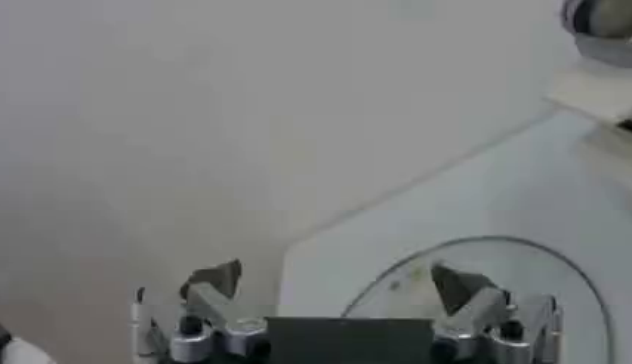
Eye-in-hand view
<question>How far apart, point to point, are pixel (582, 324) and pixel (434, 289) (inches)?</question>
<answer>Roughly 5.6 in.</answer>
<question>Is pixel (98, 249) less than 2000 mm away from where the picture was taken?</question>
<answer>Yes.</answer>
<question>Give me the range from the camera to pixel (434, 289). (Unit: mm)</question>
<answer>About 521 mm.</answer>
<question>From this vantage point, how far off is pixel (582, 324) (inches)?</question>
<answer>I'd say 16.7 in.</answer>
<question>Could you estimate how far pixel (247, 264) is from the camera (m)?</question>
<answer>Pixel (247, 264) sits about 0.826 m away.</answer>
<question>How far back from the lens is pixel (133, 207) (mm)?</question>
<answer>Somewhere near 780 mm.</answer>
